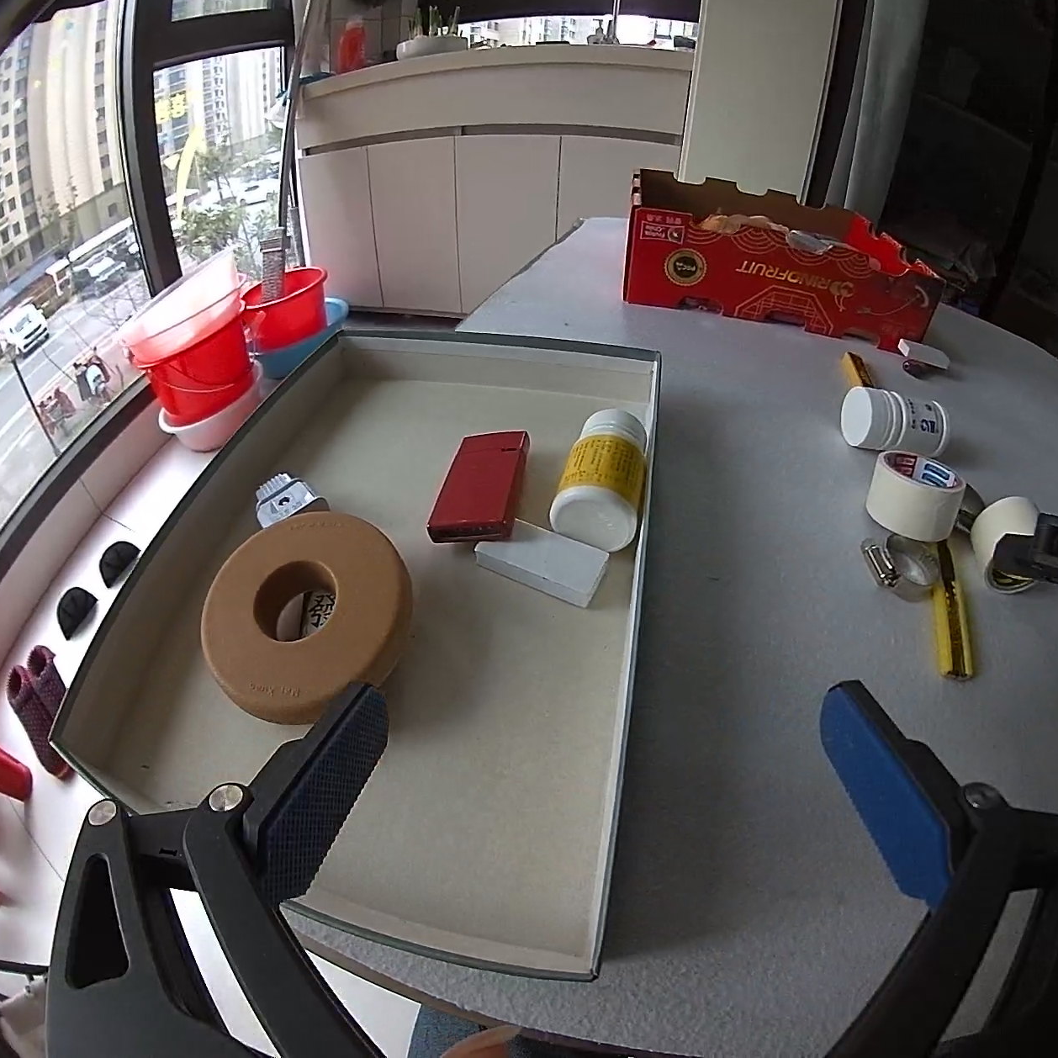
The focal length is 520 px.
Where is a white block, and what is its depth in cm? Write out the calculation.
Position in the image: (543, 564)
Edges: (499, 542), (599, 582)
Apparent size = sqrt((599 - 499)^2 + (582 - 542)^2) = 108 px
Actual size ≈ 4.3 cm
Distance = focal length * actual size / apparent size = 520 * 4.3 / 108 = 20.7 cm
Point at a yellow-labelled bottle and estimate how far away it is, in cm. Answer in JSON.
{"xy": [602, 480], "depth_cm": 19.7}
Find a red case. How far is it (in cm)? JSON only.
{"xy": [480, 487], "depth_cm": 21.2}
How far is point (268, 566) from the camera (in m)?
0.16
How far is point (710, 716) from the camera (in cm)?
17.7
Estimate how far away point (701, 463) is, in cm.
27.0
